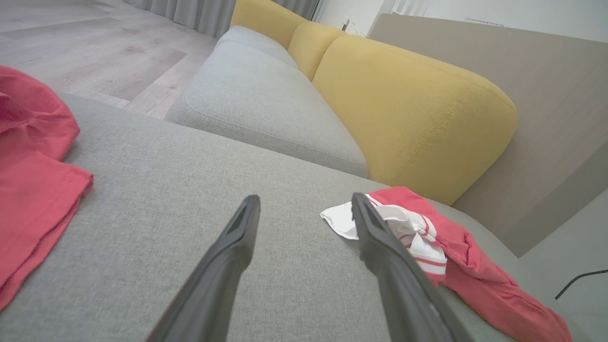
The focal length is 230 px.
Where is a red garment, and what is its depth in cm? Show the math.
Location: (478, 279)
Opposite edges: (450, 288), (483, 252)
Size in the image = √((483 − 450)² + (288 − 252)²) = 49 px
Real size ≈ 6.0 cm
Distance from the camera = focal length × real size ÷ size in the image = 230 × 6.0 ÷ 49 = 28.2 cm
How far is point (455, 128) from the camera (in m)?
0.593
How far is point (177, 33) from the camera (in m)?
2.467
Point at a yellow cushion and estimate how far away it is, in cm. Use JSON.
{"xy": [427, 115], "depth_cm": 61.5}
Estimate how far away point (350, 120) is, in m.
0.958
